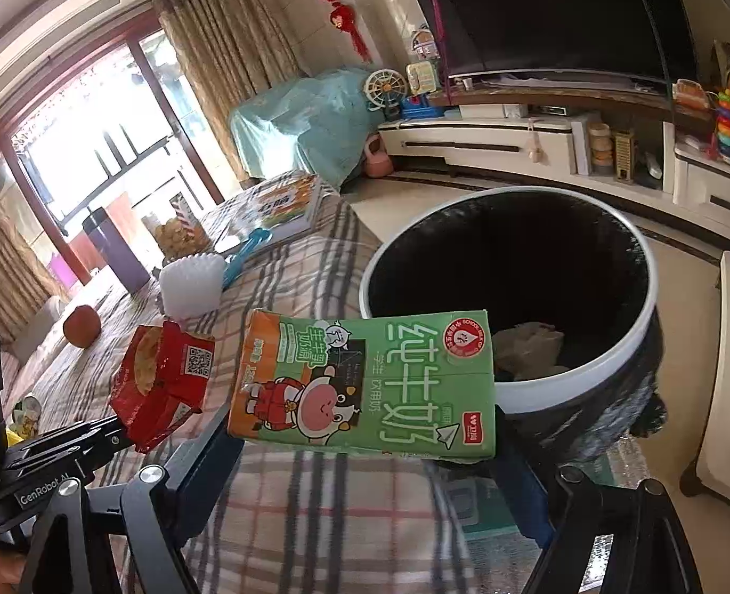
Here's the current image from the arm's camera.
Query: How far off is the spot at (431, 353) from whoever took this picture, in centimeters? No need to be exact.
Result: ~10 cm
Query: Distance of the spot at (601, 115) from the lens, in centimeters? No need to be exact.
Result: ~88 cm
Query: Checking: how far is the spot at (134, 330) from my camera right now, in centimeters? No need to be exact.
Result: ~42 cm
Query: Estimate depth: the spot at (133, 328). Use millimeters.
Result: ~426 mm
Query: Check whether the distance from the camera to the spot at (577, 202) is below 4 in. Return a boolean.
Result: false
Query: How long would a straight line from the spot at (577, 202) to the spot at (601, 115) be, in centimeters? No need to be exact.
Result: ~120 cm
